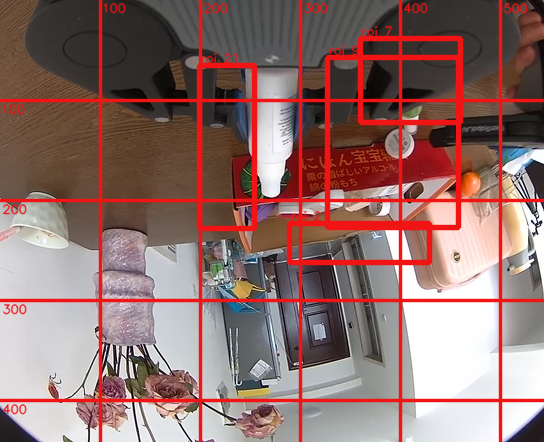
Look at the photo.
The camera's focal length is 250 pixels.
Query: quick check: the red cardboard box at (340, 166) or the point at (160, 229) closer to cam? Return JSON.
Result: {"answer": "red cardboard box at (340, 166)"}
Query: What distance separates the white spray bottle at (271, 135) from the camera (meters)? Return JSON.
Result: {"answer_m": 0.128}
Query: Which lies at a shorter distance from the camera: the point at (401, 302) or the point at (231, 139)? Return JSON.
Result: {"answer": "point at (231, 139)"}
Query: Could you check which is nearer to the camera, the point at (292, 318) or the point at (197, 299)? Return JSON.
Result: {"answer": "point at (197, 299)"}
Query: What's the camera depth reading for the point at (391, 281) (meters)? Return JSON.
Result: {"answer_m": 2.660}
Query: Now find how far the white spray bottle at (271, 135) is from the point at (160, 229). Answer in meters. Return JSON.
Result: {"answer_m": 0.453}
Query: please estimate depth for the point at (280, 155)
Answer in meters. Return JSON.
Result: {"answer_m": 0.143}
